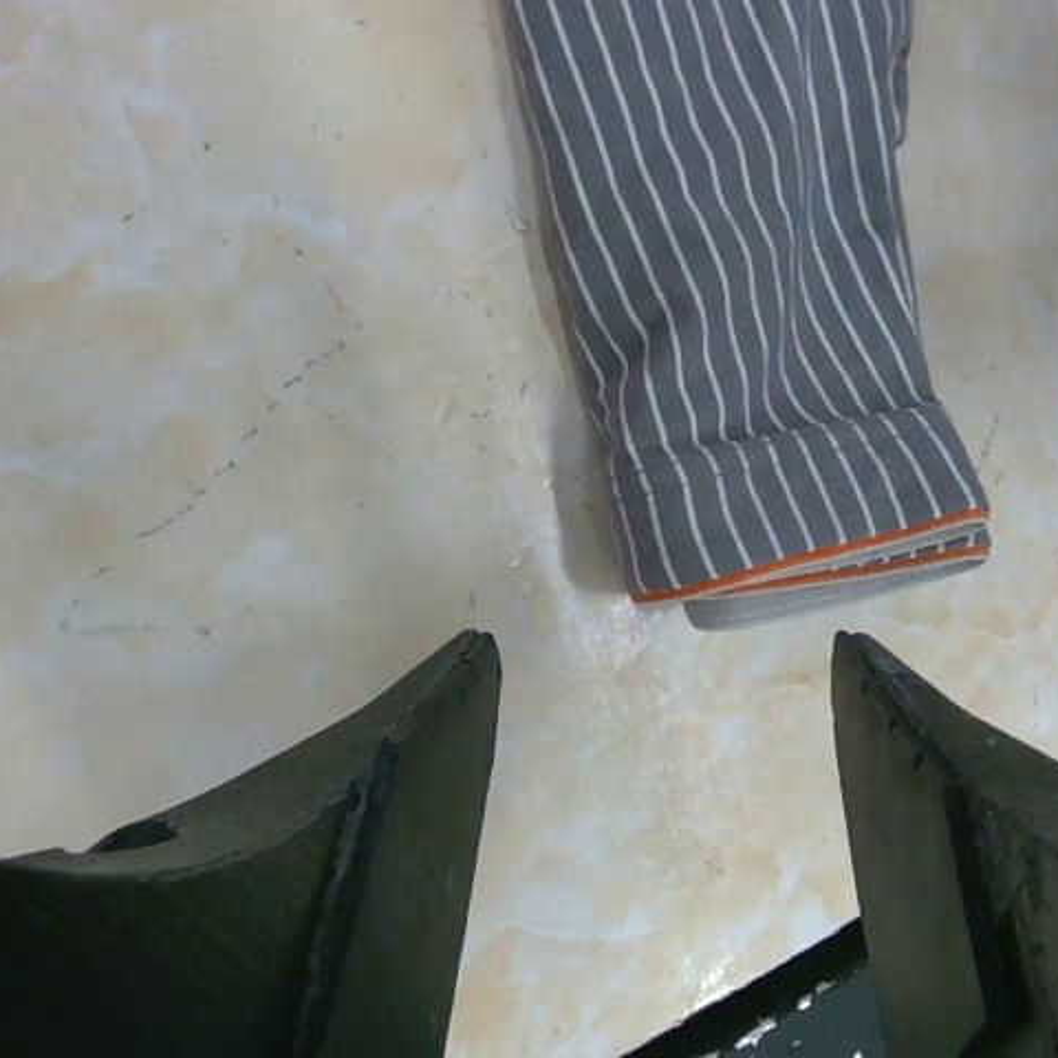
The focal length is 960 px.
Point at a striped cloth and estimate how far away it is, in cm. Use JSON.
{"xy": [713, 109], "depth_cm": 18.6}
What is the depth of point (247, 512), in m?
0.170
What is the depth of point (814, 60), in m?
0.196
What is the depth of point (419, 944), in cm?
10.2
